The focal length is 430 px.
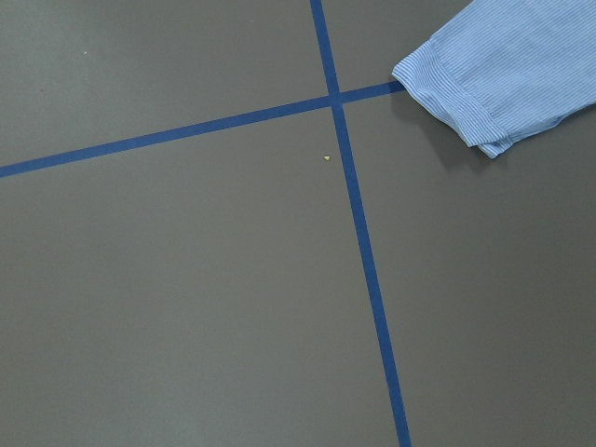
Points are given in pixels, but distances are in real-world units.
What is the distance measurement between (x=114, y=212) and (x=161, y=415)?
0.19m

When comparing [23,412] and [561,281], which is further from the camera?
[23,412]

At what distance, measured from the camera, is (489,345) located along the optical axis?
0.37 m

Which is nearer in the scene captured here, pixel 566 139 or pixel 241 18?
pixel 566 139

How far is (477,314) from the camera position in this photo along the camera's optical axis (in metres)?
0.37

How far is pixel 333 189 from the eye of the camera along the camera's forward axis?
38.2 centimetres

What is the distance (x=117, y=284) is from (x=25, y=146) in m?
0.16

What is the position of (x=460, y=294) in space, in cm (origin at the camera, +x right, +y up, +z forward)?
(13.8, -5.9, 37.0)

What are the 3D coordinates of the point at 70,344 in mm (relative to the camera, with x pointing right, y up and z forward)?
(-209, -108, 395)

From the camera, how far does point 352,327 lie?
1.233 feet

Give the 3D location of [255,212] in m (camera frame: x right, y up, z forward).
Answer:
(-0.038, 0.012, 0.386)

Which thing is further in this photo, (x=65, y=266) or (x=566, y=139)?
(x=65, y=266)

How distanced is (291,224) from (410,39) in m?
0.19

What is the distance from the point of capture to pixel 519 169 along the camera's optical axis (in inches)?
14.58

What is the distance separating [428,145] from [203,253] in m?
0.22

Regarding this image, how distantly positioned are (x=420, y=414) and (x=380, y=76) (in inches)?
11.61

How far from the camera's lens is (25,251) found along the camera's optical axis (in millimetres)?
402

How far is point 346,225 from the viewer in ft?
1.25

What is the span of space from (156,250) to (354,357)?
0.655 ft

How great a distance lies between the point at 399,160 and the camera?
0.38m

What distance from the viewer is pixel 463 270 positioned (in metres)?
0.37
